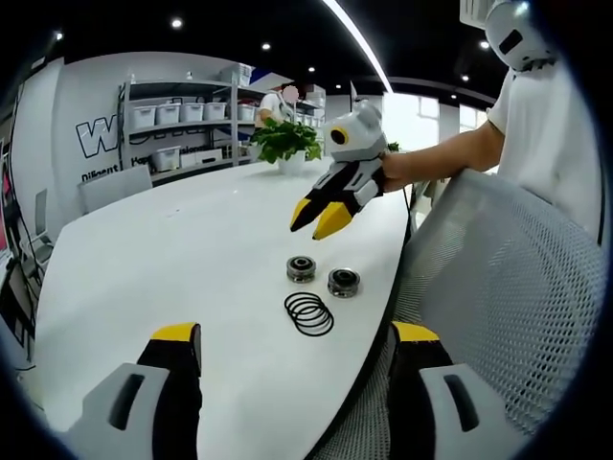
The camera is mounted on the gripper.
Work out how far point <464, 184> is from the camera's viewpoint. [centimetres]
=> 24.5 centimetres
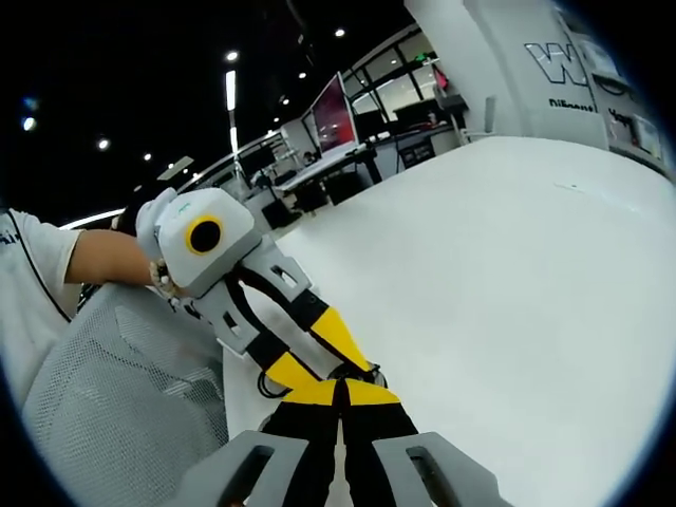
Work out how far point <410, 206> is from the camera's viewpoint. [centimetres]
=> 37.9 centimetres
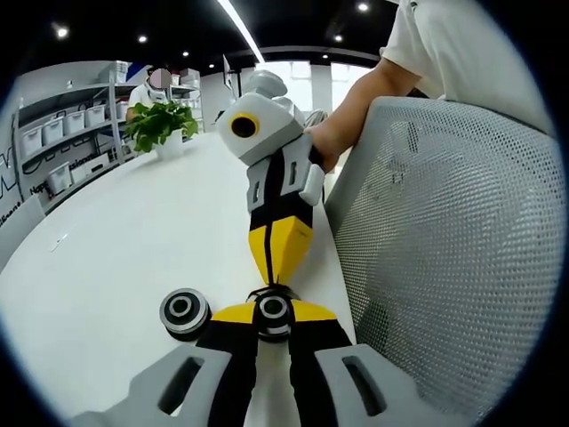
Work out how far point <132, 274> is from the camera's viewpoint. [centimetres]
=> 16.7 centimetres
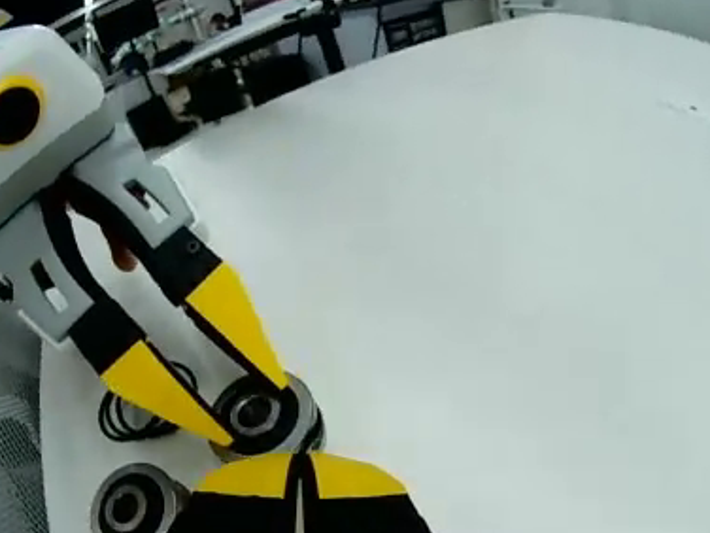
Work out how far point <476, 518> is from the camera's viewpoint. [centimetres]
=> 10.4 centimetres
